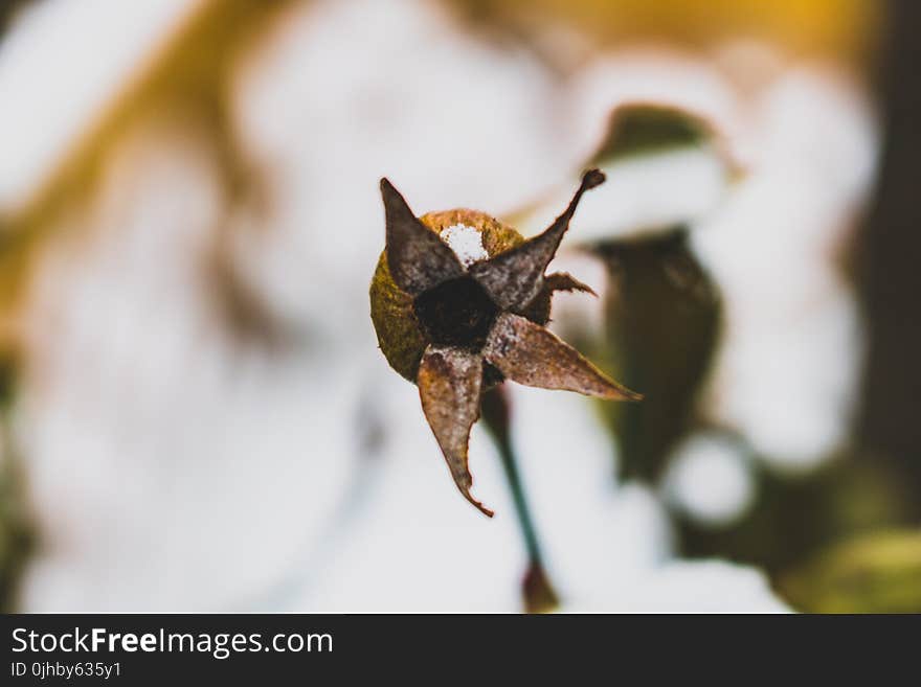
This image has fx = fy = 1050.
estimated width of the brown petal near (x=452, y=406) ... 0.004 metres
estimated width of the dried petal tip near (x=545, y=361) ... 0.004 metres
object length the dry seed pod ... 0.029 metres
